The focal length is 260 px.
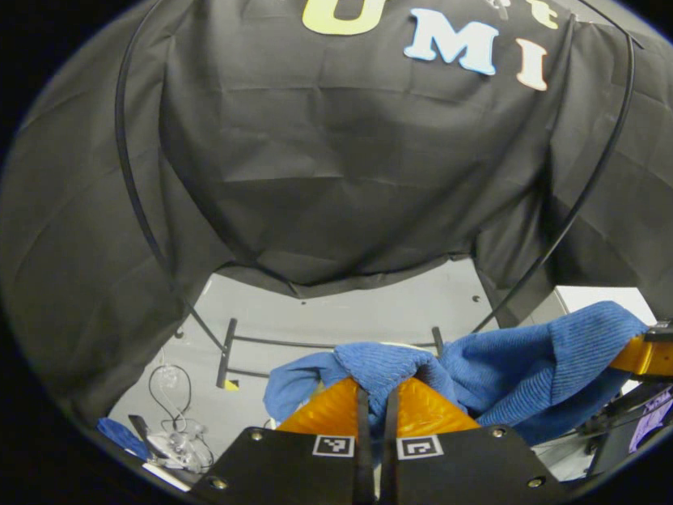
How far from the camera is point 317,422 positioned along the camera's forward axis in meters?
0.09

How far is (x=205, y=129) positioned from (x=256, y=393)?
44.39 inches

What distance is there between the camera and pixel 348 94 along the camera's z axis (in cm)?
69.3

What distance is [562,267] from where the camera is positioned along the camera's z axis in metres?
0.83

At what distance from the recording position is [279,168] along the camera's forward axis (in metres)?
0.86

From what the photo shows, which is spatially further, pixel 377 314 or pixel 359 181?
pixel 377 314

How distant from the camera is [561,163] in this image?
70.9cm

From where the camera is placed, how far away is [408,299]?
1151 millimetres

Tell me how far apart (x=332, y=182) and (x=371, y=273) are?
55.9cm

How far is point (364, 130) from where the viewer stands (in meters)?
0.77

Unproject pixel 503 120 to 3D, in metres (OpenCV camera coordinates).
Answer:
(0.633, -0.585, 0.725)

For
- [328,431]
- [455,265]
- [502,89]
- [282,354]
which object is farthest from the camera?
[455,265]

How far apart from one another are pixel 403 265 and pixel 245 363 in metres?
0.90

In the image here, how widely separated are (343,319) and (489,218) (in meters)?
0.86

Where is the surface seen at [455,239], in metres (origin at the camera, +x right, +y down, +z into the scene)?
(0.563, -0.064, 1.128)

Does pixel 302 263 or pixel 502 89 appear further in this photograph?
pixel 302 263

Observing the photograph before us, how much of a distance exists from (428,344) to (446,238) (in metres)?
0.56

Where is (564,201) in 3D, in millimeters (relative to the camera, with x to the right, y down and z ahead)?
(924, -227, 732)

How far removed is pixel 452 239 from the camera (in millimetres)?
1129

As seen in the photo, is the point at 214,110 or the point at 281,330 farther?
the point at 281,330

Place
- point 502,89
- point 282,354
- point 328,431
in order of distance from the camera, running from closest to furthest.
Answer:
1. point 328,431
2. point 502,89
3. point 282,354

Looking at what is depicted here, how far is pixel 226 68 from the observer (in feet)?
1.93

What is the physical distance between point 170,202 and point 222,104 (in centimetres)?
48.2
